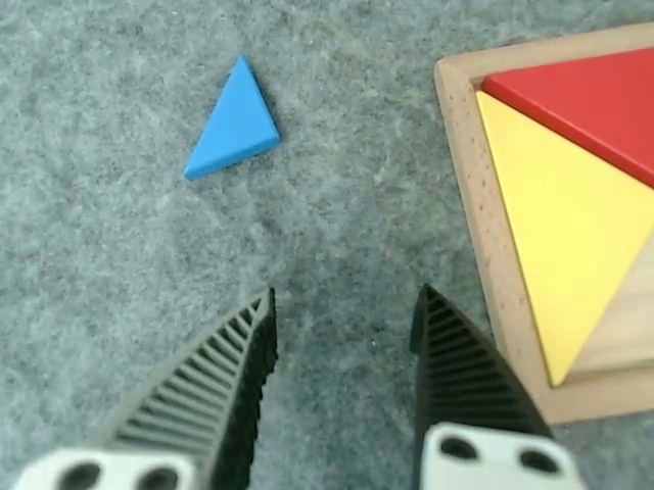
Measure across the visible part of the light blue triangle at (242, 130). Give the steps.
Physical size ≈ 2.4 cm
Edges: (210, 115), (275, 146)
Size in the image = sqrt((275 - 210)^2 + (146 - 115)^2) = 72 px
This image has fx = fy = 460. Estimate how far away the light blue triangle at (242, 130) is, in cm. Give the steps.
Depth = focal length * physical size / size in the image = 460 * 2.4 / 72 = 15.3 cm
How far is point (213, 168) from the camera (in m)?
0.153
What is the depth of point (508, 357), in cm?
13.3
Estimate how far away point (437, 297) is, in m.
0.120
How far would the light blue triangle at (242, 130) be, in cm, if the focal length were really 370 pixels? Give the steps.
Depth = focal length * physical size / size in the image = 370 * 2.4 / 72 = 12.3 cm
